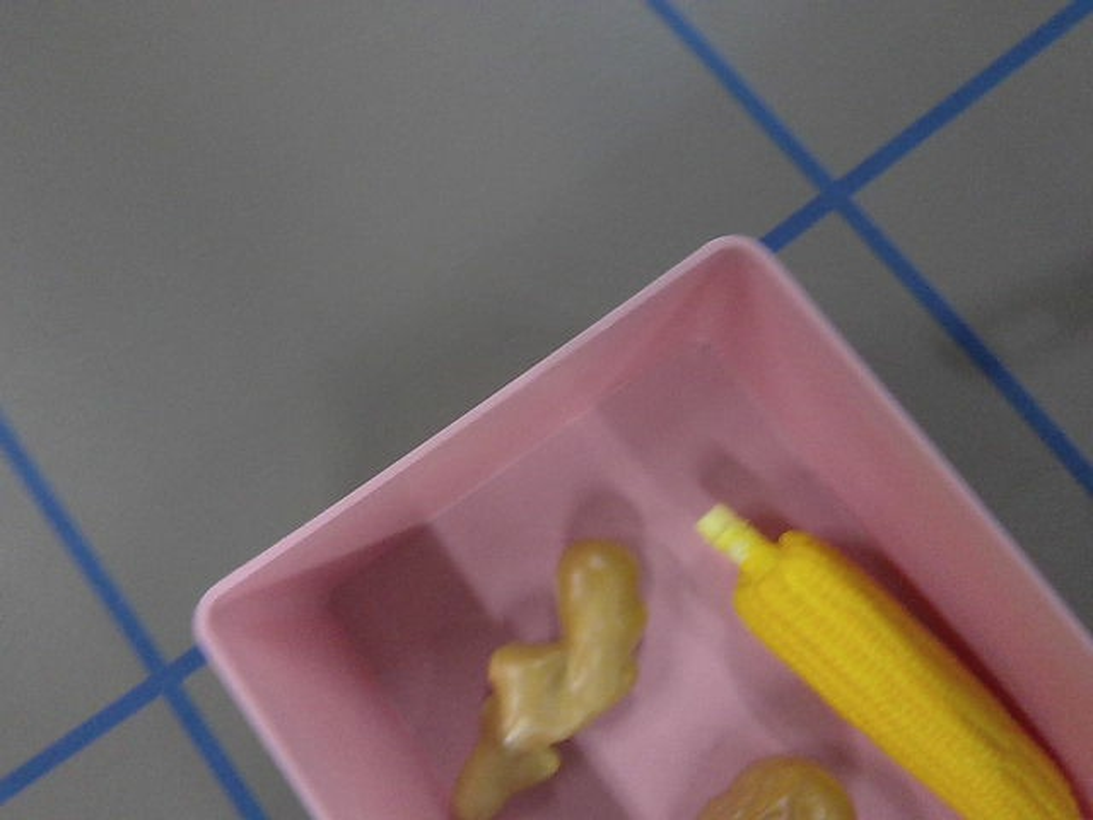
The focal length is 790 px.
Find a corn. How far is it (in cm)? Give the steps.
Position in the image: (806, 602)
Endpoints: (843, 718), (925, 631)
Size in the image = sqrt((925 - 843)^2 + (718 - 631)^2) = 120 px
Actual size: about 4.8 cm
Distance from the camera = focal length * actual size / size in the image = 790 * 4.8 / 120 = 31.6 cm
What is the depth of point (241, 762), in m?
0.350
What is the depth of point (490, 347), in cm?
37.8
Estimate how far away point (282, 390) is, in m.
0.378
